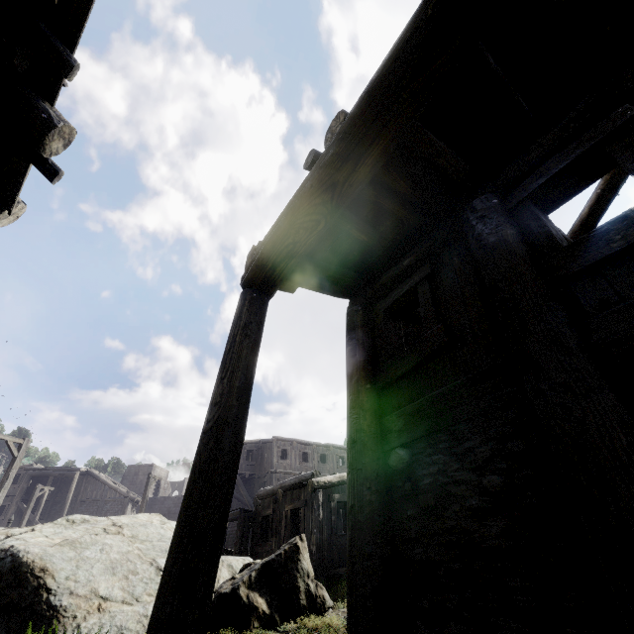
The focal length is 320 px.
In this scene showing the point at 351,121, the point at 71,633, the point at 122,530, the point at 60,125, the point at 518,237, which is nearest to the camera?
the point at 351,121

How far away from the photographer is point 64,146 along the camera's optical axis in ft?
14.1

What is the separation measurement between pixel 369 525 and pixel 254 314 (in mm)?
2870

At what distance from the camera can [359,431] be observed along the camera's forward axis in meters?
4.30

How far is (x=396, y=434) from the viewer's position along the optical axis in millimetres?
4031

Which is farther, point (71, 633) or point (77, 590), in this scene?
point (77, 590)

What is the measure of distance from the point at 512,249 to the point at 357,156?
1847 mm

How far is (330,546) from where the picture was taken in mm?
10586

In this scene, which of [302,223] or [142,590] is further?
[142,590]

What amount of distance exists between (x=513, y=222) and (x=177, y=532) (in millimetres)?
4634

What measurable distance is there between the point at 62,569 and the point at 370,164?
8.29m

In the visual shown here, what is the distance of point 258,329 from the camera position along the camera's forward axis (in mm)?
4141

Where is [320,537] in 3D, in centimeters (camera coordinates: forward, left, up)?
(1048, -11, -729)

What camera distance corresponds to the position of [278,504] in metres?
12.9

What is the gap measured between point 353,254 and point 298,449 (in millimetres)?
28011

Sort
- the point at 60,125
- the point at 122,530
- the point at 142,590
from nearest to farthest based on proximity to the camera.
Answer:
the point at 60,125, the point at 142,590, the point at 122,530

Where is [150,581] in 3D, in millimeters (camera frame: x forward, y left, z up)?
(6426, 3384, -5351)

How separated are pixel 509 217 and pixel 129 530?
33.4ft

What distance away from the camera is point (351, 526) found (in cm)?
373

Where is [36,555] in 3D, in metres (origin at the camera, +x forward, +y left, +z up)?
(5.62, 4.98, -4.23)

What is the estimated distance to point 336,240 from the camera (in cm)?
491

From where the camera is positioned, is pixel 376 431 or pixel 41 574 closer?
pixel 376 431

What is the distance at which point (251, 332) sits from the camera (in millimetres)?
4043
